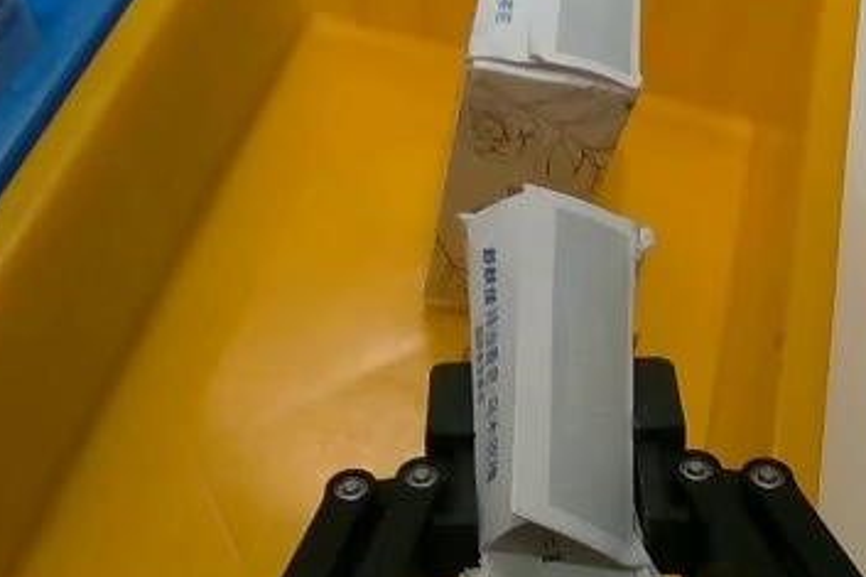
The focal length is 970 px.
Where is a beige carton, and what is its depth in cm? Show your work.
Position in the image: (558, 357)
Opposite edges: (472, 391), (634, 386)
Size in the image = sqrt((634 - 472)^2 + (391 - 386)^2) = 162 px
True size: about 2.6 cm
Depth = focal length * true size / size in the image = 970 * 2.6 / 162 = 15.6 cm
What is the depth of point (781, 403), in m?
0.199
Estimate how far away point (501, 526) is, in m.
0.145
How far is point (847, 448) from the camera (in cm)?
26.6
